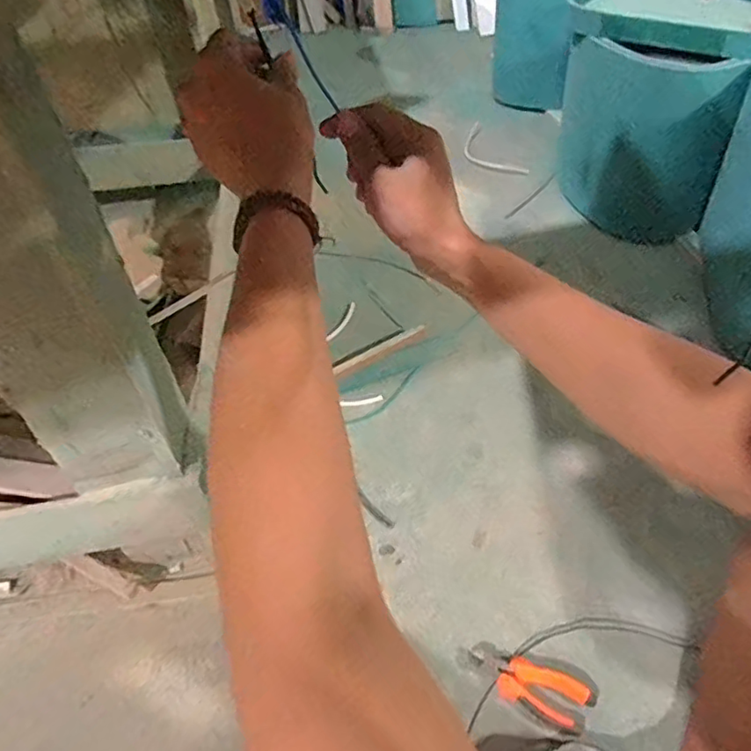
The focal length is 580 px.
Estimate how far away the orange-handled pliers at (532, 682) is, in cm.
73.5
